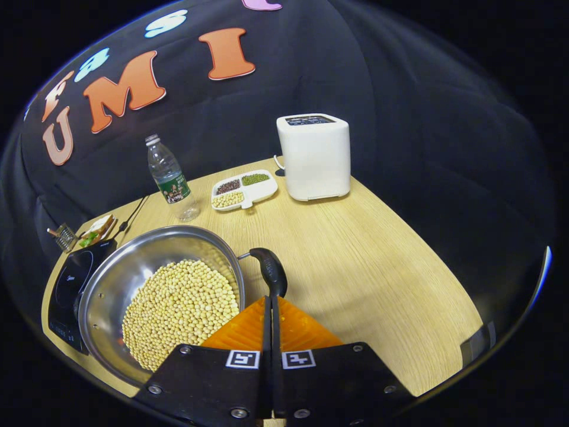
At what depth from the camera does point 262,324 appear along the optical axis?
97mm

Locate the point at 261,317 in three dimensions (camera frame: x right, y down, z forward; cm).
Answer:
(-1.4, 7.7, 10.6)

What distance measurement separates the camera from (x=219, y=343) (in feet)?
0.238

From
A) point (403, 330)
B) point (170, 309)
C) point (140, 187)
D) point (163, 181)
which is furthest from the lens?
point (140, 187)

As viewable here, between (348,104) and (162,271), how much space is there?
2.668 ft

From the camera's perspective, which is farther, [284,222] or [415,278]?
[284,222]

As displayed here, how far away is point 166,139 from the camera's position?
0.529 metres

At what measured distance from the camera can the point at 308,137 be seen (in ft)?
0.913

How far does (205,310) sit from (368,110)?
85.8cm

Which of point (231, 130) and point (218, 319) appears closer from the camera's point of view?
point (218, 319)

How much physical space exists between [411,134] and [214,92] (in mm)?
703

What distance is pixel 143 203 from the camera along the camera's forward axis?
20.49 inches

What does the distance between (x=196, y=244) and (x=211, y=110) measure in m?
0.555

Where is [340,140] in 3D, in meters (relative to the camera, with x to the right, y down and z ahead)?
(0.095, -0.137, 0.283)

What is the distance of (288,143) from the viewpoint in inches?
11.55

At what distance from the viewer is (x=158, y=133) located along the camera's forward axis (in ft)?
1.653

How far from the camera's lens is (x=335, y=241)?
0.898 feet

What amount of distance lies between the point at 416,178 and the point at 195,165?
0.836 meters

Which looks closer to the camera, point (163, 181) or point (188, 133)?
point (163, 181)

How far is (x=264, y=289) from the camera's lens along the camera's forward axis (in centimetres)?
22.0

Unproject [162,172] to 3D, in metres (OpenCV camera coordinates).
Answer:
(-0.233, -0.093, 0.302)

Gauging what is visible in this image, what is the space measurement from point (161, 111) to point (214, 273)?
25.11 inches

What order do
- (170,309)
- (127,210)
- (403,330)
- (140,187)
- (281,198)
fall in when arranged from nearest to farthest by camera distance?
(403,330), (170,309), (281,198), (127,210), (140,187)
